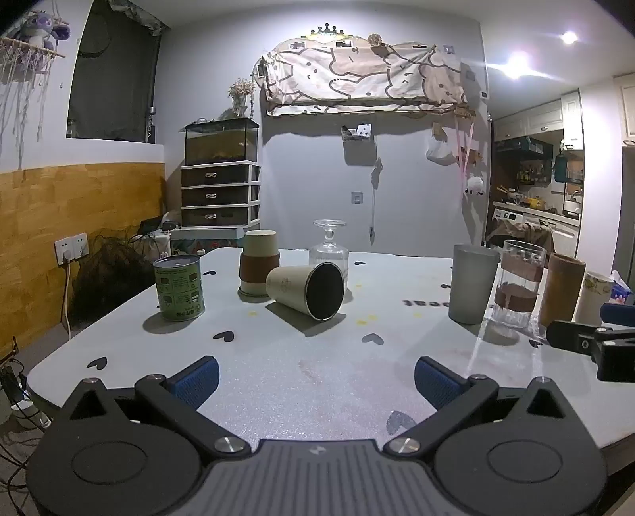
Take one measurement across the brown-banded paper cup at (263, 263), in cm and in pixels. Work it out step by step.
Actual size ≈ 6.7 cm
Edge pixels: (240, 262), (279, 264)
Size in the image = sqrt((279 - 240)^2 + (264 - 262)^2) = 39 px
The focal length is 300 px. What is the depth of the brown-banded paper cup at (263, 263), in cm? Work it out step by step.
Depth = focal length * actual size / size in the image = 300 * 6.7 / 39 = 51.5 cm
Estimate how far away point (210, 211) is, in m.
1.191
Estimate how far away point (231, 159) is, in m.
1.139
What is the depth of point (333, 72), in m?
1.099
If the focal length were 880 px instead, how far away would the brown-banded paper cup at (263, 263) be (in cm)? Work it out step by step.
Depth = focal length * actual size / size in the image = 880 * 6.7 / 39 = 151.2 cm
